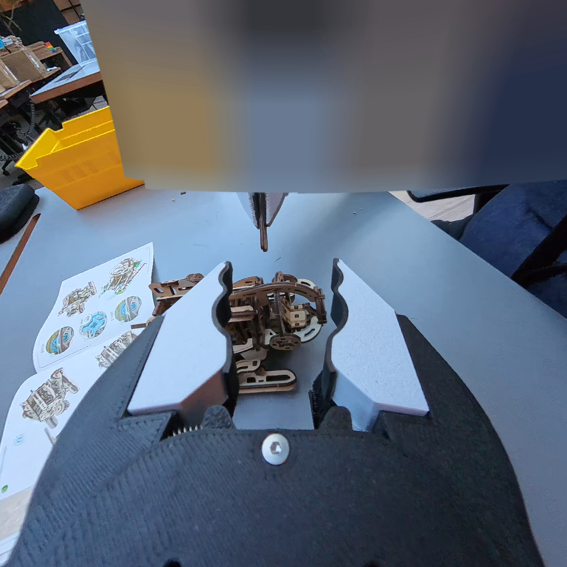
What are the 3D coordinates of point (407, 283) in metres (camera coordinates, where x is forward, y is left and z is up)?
(0.236, -0.123, 0.000)

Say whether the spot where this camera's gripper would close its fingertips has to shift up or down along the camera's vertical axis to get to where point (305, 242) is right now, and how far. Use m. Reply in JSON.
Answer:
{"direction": "up", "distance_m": 0.037}

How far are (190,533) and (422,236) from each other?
29.9 centimetres

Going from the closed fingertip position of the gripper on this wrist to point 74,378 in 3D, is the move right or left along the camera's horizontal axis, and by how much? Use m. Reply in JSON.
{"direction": "left", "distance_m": 0.205}

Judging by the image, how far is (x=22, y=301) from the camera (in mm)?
344

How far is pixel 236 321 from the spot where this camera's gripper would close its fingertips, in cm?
5.2

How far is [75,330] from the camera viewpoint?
276 millimetres

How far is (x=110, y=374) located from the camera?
70 millimetres

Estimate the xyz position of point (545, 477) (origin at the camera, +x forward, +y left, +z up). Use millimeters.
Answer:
(141, -155, -115)

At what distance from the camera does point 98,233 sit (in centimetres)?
41.5

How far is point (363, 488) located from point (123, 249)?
42.9 centimetres

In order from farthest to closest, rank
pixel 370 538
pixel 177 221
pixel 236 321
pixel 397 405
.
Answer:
pixel 177 221 → pixel 236 321 → pixel 397 405 → pixel 370 538

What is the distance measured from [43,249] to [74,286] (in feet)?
0.528

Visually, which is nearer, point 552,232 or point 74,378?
point 552,232

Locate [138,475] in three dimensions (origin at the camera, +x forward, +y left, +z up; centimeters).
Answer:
(4.7, 2.8, -3.8)

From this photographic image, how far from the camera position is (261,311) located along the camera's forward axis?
6.64 inches

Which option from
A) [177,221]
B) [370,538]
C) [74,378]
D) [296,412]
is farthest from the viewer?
[177,221]

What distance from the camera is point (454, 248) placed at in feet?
0.813

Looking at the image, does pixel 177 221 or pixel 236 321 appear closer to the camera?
pixel 236 321

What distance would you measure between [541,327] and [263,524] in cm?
25.4

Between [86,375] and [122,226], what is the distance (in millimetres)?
275

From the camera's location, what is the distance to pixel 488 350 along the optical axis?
186 millimetres

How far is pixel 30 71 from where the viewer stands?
3834 millimetres

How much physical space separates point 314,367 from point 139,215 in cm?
40.8

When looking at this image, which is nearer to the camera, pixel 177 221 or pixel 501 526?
pixel 501 526

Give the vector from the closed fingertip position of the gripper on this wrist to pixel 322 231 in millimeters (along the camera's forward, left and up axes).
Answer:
(152, -50, 52)

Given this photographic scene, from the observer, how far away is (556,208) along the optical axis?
0.202 m
